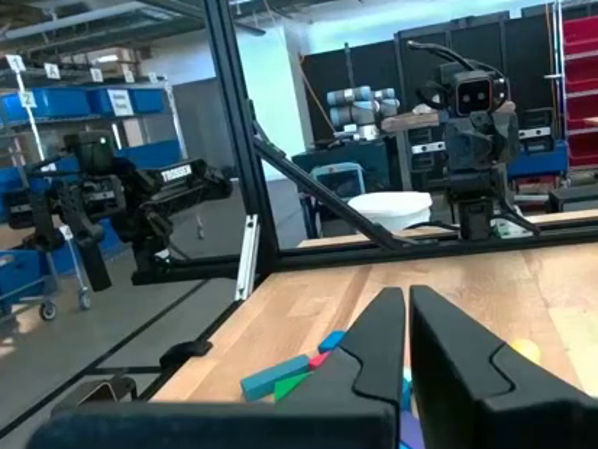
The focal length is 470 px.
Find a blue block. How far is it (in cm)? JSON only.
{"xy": [258, 385], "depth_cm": 45.2}
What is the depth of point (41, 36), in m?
4.536
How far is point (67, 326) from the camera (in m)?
3.051
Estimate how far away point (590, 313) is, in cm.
51.1
